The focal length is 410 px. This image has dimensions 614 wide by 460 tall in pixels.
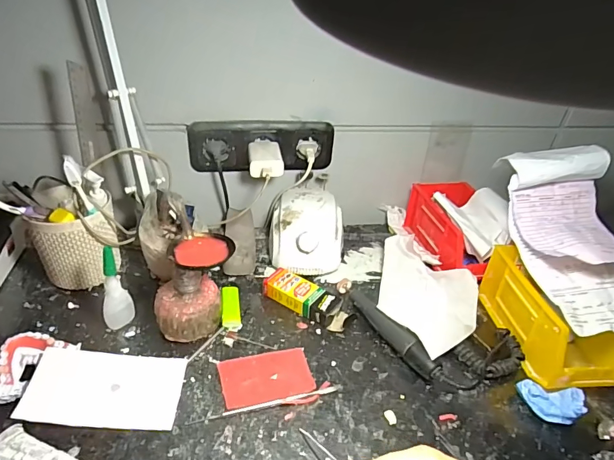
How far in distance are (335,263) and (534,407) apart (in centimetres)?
28.7

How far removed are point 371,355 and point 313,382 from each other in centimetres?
8.3

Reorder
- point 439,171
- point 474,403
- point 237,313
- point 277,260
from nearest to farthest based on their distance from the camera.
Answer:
point 474,403
point 237,313
point 277,260
point 439,171

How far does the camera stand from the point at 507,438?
0.409 metres

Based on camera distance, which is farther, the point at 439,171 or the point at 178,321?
the point at 439,171

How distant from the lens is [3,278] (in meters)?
0.537

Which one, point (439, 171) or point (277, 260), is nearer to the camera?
point (277, 260)

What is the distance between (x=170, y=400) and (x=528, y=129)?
2.289 feet

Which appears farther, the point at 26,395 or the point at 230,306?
the point at 230,306

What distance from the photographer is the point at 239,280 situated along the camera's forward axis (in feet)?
1.888

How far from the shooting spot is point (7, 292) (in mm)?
523

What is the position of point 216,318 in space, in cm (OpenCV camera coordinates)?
(-10.6, 10.4, 48.4)

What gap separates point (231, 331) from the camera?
491 millimetres

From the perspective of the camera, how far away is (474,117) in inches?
25.83

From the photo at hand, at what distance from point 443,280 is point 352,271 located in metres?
0.128

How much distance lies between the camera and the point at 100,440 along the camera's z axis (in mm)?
381

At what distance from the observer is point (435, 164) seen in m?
0.716

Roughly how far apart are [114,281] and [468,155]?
600 mm

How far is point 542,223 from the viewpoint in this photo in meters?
0.487

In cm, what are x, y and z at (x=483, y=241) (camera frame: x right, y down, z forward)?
(23.9, 1.5, 55.8)

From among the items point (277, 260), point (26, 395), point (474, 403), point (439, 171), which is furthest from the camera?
point (439, 171)

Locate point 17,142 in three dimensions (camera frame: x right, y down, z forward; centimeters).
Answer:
(-54.0, -16.4, 77.2)

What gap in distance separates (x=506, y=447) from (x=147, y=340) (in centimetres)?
39.5
